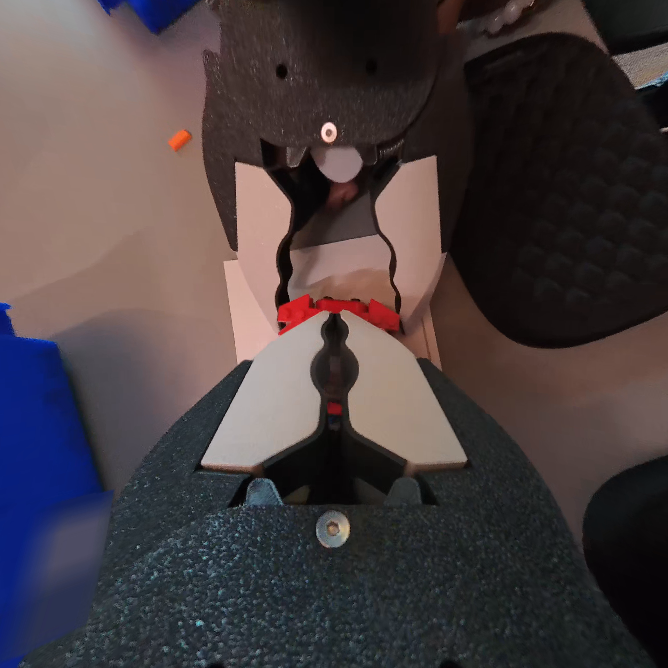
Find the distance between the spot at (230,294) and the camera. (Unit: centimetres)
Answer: 18.9 centimetres
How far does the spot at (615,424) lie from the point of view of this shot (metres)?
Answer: 0.162 metres
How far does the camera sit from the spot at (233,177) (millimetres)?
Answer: 120 millimetres
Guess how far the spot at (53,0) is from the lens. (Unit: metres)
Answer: 0.222 metres
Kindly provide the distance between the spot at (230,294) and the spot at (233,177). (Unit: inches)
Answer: 3.3 inches
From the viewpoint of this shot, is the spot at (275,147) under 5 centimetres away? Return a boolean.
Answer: False
